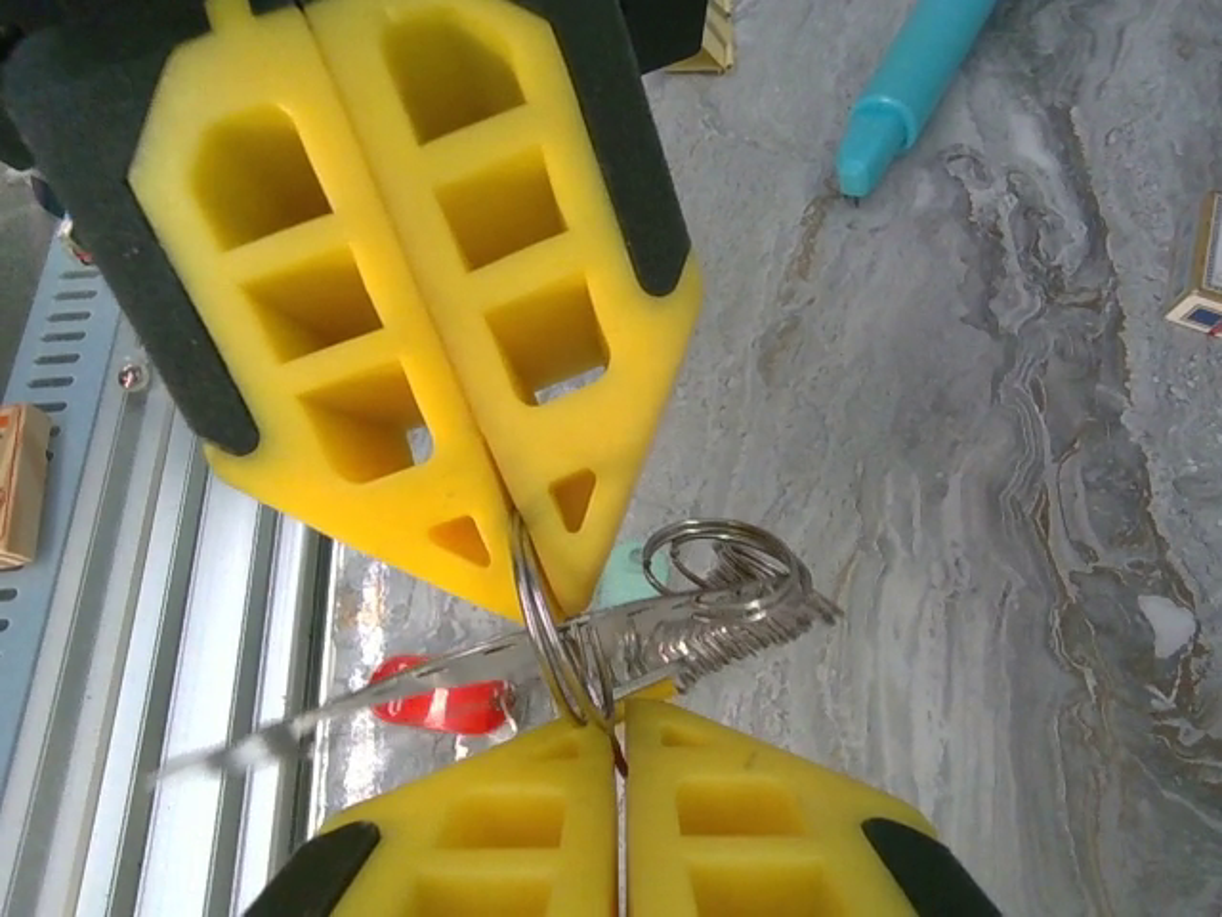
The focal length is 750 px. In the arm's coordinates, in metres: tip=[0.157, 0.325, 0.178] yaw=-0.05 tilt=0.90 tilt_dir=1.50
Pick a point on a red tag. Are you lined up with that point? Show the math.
Red tag: at (472, 707)
Spot straight below the gripper: (610, 794)
Offset right in the picture ≈ -0.043 m
Offset up in the picture ≈ 0.026 m
Picture right, in the arm's axes = (cos(yaw), sin(yaw)) = (cos(-0.05), sin(-0.05)) = (0.999, -0.050)
Picture up, in the arm's axes = (-sin(yaw), cos(yaw)) = (0.050, 0.999)
Move = offset right × picture right + offset up × picture up = -0.043 × (0.999, -0.050) + 0.026 × (0.050, 0.999) = (-0.042, 0.028) m
New position = tip + move = (0.157, 0.325) + (-0.042, 0.028) = (0.115, 0.353) m
Length of the move = √((-0.042)² + 0.028²) = 0.050 m
Lined up (within 0.02 m)? 0.050 ≥ 0.02, so no
